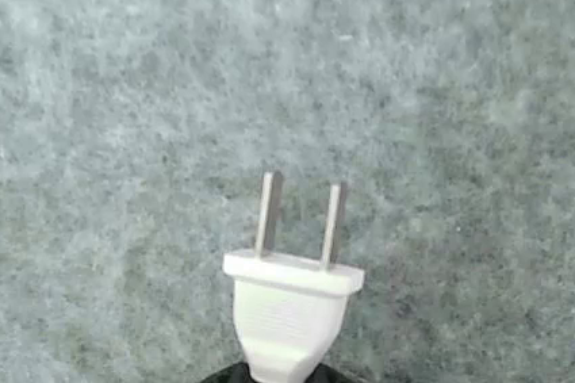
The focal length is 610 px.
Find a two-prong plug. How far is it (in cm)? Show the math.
Pixel: (288, 301)
Edge pixels: (233, 293), (337, 335)
Apparent size = sqrt((337 - 233)^2 + (335 - 293)^2) = 112 px
Physical size: about 2.1 cm
Depth = focal length * physical size / apparent size = 610 * 2.1 / 112 = 11.4 cm
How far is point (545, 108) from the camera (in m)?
0.14
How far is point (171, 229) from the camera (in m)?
0.14
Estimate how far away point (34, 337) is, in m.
0.14
